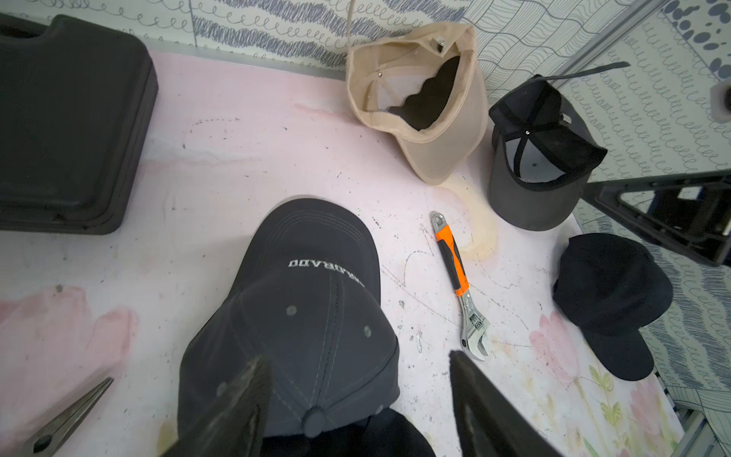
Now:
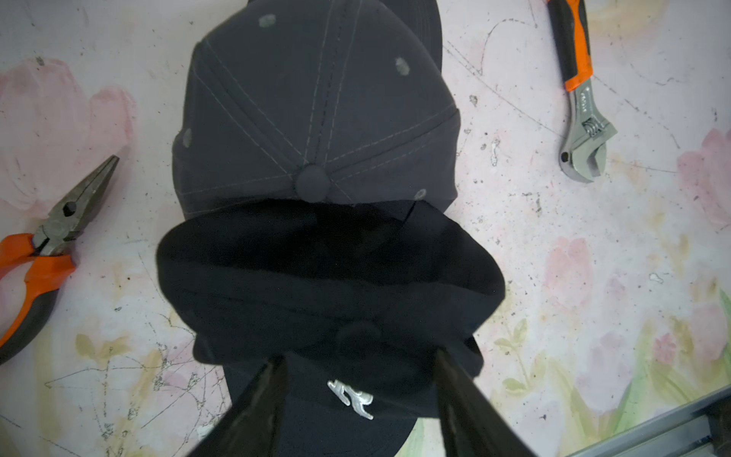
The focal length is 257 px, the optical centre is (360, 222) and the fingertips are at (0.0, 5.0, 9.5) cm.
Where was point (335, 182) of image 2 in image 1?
[328, 416]
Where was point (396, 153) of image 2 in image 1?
[364, 389]
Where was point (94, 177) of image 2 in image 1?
[82, 404]
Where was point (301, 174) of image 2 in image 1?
[308, 418]
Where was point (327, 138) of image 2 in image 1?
[325, 387]
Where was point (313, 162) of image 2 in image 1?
[315, 405]
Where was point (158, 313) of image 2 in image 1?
out of view
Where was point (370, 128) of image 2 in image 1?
[350, 376]
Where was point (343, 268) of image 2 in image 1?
out of view
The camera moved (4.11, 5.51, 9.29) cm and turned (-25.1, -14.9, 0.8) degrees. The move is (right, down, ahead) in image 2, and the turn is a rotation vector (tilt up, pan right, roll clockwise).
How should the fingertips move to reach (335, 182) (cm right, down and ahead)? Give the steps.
In image 1: (328, 416)
Lens distortion: small, but non-square pixels can throw off triangulation
Depth ≈ 11.9 cm
Right of the camera ≈ -1.2 cm
Down from the camera ≈ -1.7 cm
From the fingertips = (right, down, depth) - fingertips = (-1.2, -1.7, 11.9) - (0.0, 5.0, 9.5) = (-1.2, -6.7, 2.4) cm
Between the fingers? no
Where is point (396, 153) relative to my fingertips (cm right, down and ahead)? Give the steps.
In image 1: (364, 389)
Lens distortion: small, but non-square pixels can throw off triangulation
Depth ≈ 12.3 cm
Right of the camera ≈ 1.7 cm
Down from the camera ≈ -3.1 cm
From the fingertips = (right, down, depth) - fingertips = (1.7, -3.1, 12.3) - (0.0, 5.0, 9.5) = (1.7, -8.1, 2.8) cm
Between the fingers? no
